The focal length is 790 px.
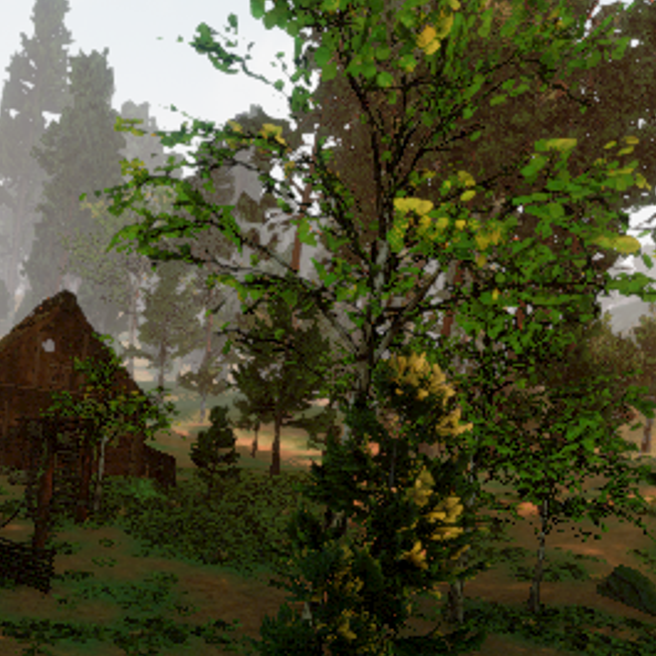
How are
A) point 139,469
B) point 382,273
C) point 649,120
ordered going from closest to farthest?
point 382,273 < point 139,469 < point 649,120

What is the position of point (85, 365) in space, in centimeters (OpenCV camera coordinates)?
(-750, 115, 2358)

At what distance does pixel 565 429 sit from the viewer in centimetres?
2203

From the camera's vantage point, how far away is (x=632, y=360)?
50.7 metres

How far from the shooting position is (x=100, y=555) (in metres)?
19.8

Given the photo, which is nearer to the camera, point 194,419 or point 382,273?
point 382,273

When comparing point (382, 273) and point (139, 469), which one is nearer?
point (382, 273)

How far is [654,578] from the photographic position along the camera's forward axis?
92.6ft

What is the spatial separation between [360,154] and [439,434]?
47639 millimetres

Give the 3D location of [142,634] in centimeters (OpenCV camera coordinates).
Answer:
(-384, 642, 1539)

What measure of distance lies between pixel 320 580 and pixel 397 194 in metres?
9.99

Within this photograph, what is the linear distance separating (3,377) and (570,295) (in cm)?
2487

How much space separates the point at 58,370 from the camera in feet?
112

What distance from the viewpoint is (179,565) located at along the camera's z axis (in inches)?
783

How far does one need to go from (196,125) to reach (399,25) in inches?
151

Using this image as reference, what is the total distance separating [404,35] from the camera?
14733 mm

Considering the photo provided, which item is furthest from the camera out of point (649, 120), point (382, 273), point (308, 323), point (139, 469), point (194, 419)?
point (308, 323)

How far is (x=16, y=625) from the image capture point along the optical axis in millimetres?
14751

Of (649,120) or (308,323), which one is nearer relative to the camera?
(649,120)

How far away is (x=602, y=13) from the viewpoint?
2964 inches

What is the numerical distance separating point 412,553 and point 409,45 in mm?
8617

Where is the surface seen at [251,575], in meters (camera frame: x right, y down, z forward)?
(-2.02, 6.51, 20.05)

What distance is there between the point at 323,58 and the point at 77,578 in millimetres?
12306
